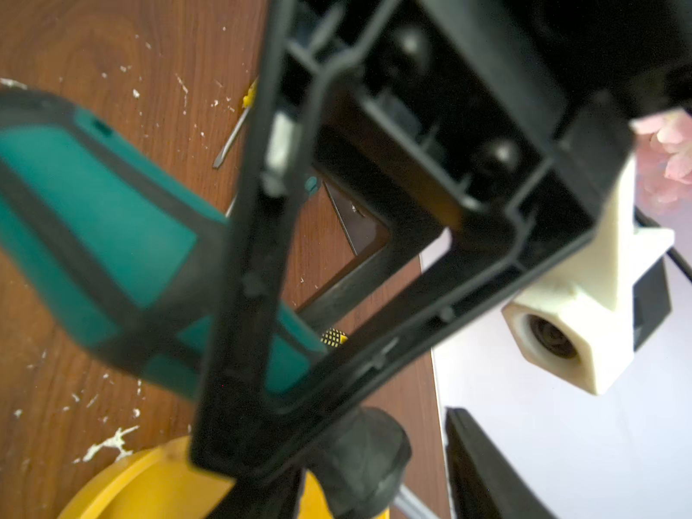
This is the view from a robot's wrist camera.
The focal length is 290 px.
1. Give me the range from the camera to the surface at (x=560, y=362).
roughly 104 mm
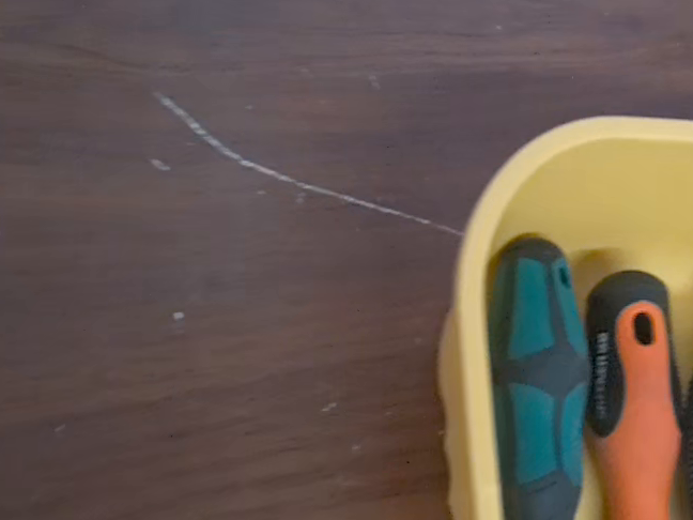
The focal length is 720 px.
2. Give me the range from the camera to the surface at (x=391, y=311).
roughly 228 mm
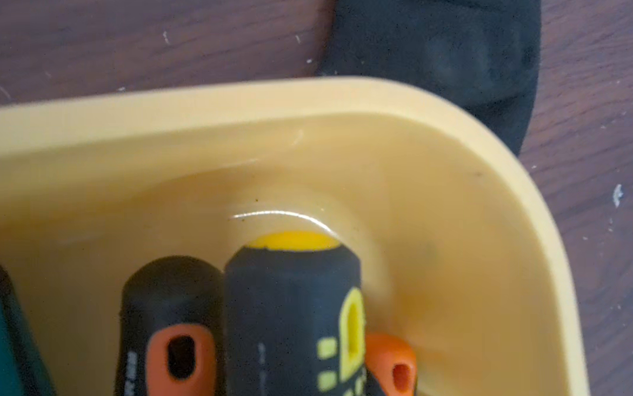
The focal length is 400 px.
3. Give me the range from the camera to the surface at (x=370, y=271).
roughly 134 mm
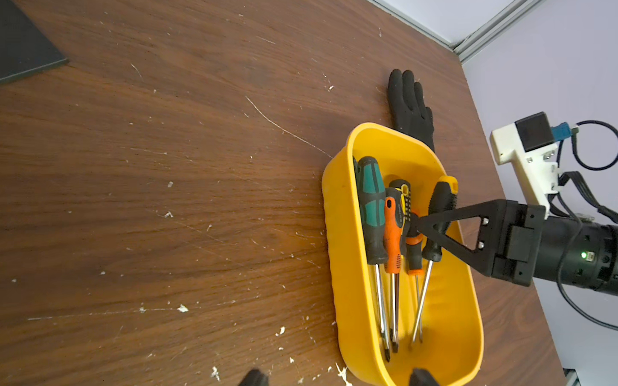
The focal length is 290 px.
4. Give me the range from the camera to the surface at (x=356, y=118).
roughly 395 mm
